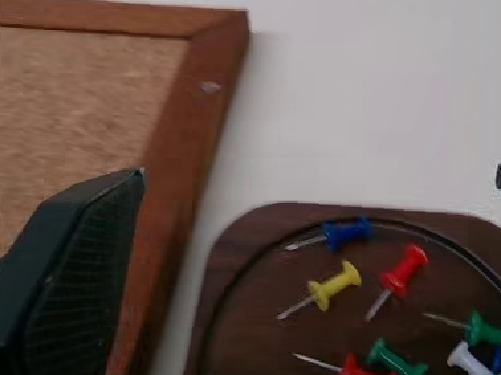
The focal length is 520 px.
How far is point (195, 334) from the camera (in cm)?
13.9
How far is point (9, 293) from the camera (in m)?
0.060
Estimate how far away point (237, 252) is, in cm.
15.3
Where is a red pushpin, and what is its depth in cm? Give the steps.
Pixel: (396, 281)
Edge pixels: (374, 303), (424, 254)
Size in pixels = √((424 - 374)² + (303 - 254)²) = 70 px
Physical size ≈ 2.1 cm
Distance from the camera = focal length × physical size / size in pixels = 520 × 2.1 / 70 = 15.6 cm
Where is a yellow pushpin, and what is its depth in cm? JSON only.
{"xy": [322, 292], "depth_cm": 14.5}
